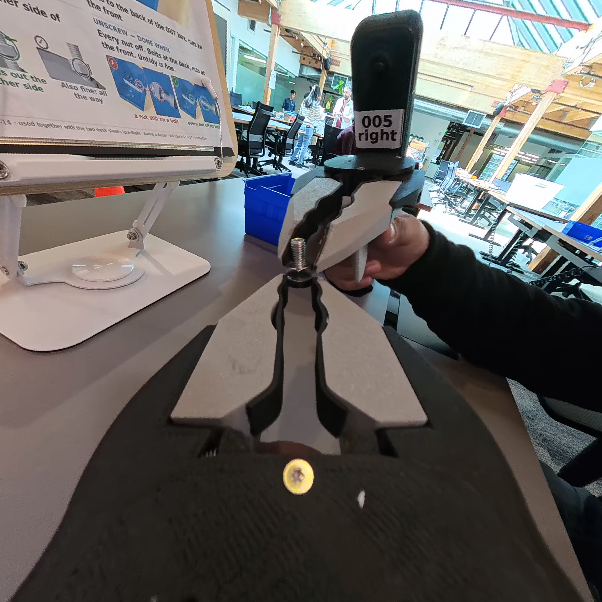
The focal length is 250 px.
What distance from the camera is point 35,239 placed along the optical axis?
34.0cm

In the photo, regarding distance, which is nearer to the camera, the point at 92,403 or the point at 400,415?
the point at 400,415

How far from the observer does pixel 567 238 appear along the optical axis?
1974 mm

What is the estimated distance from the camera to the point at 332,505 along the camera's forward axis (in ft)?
0.15

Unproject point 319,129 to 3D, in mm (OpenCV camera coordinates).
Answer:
(334, -3126, 4599)

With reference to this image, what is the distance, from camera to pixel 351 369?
0.252 feet

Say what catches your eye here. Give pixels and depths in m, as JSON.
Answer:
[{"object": "bolt", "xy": [298, 252], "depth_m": 0.130}, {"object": "instruction sheet", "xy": [107, 65], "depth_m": 0.202}]

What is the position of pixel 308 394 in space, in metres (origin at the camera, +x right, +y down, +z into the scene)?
(0.008, 0.094, 0.254)

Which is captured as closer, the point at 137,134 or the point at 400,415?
the point at 400,415

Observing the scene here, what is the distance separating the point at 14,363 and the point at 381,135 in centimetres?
35.6

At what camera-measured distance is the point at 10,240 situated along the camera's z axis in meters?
0.22

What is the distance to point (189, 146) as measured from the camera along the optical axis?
27.4 cm

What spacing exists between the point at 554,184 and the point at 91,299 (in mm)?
5126

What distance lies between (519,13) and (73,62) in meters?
7.03

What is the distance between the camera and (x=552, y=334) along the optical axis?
0.30 m

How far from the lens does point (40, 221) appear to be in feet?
1.23

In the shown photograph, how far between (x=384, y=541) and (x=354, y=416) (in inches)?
1.02

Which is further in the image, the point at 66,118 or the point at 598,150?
the point at 598,150
